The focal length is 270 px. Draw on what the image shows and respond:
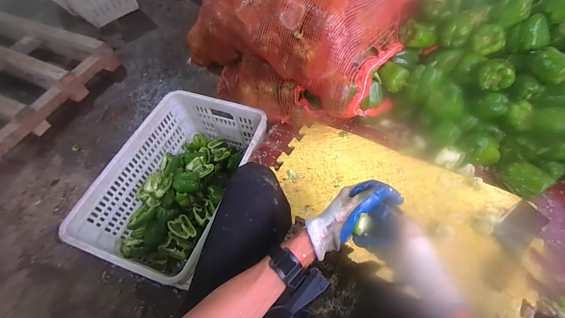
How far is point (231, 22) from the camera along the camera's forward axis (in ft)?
2.33

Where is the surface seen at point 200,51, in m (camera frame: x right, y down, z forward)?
(-0.281, -0.369, 0.944)

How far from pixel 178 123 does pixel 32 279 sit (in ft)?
2.29

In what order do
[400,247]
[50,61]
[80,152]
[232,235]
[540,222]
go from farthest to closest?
[50,61] > [80,152] > [540,222] > [232,235] > [400,247]

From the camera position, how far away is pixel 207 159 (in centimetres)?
98.1

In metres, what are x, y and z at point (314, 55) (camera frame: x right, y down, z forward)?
(0.074, -0.236, 0.625)

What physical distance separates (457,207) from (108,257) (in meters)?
0.79

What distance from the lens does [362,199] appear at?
0.41 m

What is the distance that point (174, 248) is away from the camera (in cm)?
84.3

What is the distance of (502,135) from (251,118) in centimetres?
67.9

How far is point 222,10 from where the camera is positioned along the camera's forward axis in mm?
721

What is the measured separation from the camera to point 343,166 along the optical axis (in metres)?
0.69

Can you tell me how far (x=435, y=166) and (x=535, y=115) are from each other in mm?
231

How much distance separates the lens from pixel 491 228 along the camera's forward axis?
0.56 m

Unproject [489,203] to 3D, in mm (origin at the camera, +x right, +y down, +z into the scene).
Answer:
(464, 99, 602)

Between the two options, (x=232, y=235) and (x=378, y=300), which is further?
(x=378, y=300)

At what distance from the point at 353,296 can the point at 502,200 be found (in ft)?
1.52

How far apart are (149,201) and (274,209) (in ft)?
1.75

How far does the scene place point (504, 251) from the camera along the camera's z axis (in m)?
0.55

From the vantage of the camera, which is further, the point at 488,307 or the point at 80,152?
the point at 80,152

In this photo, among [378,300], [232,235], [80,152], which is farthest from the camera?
[80,152]

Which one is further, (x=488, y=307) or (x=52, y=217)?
(x=52, y=217)

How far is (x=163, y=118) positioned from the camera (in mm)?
878
